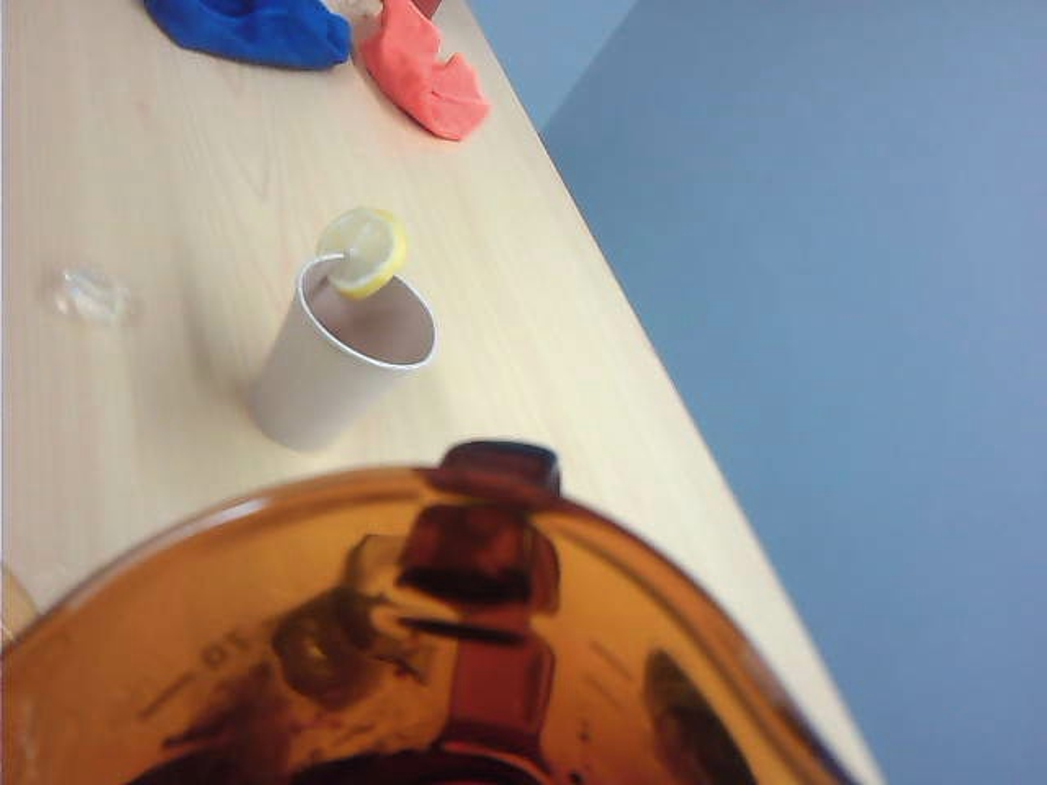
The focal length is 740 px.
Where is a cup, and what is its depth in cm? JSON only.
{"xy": [344, 350], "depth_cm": 34.3}
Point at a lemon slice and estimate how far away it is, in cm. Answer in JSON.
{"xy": [365, 237], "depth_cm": 38.4}
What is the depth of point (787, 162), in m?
1.867
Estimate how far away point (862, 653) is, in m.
1.636
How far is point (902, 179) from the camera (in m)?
1.654
